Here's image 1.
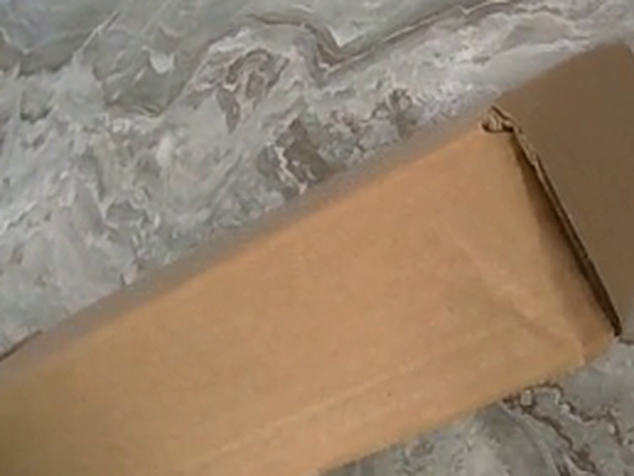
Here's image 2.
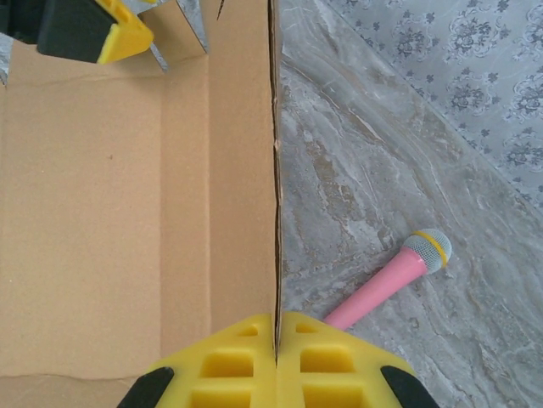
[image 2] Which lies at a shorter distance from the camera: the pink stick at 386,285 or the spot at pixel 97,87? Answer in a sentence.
The spot at pixel 97,87 is nearer.
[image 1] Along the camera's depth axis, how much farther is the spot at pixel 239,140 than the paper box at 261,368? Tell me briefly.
Close to 12.4 in.
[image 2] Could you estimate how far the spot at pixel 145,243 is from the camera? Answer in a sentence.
It's about 10.9 in away.
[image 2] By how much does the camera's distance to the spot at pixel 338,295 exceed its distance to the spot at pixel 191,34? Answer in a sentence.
It's 4.7 in farther away.
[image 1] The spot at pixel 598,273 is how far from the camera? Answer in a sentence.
I'd estimate 7.3 in.
